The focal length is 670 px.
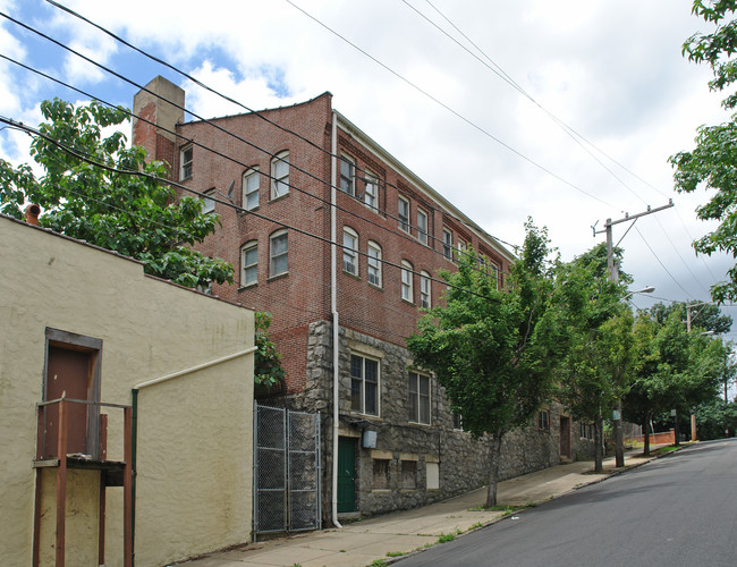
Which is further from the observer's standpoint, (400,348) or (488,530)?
(400,348)

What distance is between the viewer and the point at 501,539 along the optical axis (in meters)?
12.5

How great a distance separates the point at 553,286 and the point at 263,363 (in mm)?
8174

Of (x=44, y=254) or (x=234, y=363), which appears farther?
(x=234, y=363)

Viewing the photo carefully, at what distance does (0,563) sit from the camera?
931cm

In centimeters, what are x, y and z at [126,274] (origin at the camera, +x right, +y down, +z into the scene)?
(-438, -15, 1221)

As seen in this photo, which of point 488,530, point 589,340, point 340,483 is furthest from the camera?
point 589,340

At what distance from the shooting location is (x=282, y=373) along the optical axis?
59.9 ft

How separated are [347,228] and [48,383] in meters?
10.9

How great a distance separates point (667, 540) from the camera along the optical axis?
10438 mm

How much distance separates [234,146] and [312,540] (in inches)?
523

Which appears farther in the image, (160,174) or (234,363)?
(160,174)

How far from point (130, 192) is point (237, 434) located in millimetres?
8057

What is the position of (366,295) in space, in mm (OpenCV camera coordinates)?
(-51, 359, 20359)

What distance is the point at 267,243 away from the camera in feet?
67.1

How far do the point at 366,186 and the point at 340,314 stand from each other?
4.90 m

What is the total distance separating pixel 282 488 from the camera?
1644 cm

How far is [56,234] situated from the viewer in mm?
11047

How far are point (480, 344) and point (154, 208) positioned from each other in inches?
369

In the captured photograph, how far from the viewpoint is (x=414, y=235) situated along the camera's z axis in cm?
2412

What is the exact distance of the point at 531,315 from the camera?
1759 centimetres

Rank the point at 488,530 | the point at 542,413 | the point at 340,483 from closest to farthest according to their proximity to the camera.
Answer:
1. the point at 488,530
2. the point at 340,483
3. the point at 542,413

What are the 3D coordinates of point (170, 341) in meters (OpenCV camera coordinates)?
(-3.80, 1.12, 12.94)
